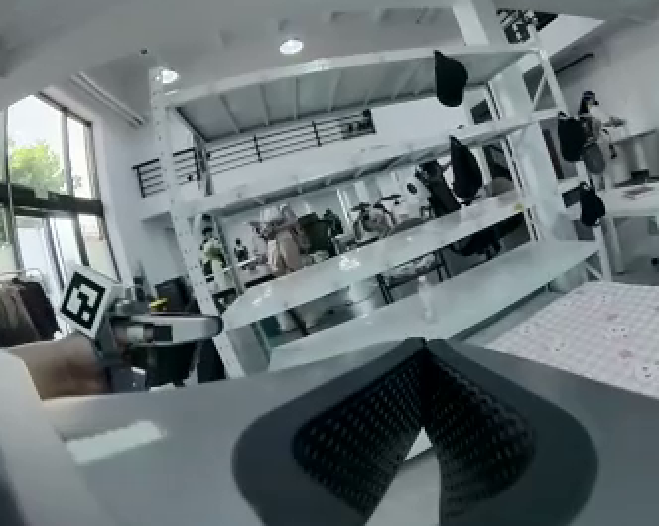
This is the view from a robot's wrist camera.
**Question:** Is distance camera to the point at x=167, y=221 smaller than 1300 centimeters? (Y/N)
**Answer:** Y

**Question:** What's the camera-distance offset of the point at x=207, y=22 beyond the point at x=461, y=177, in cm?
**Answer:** 47

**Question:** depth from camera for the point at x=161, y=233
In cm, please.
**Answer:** 671

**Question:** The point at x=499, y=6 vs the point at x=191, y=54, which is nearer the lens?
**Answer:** point at x=499, y=6

